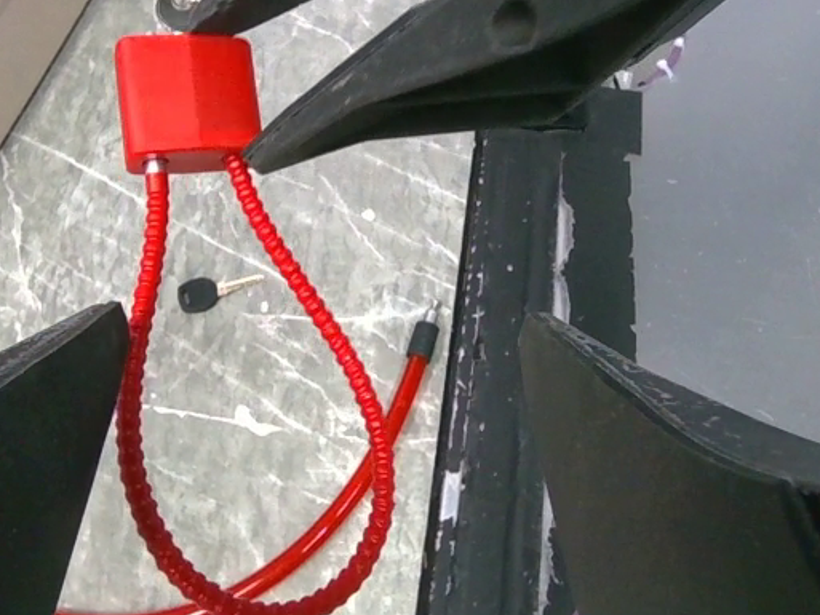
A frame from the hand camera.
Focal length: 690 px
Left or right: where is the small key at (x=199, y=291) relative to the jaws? Left
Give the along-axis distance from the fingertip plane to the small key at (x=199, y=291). 21.0 centimeters
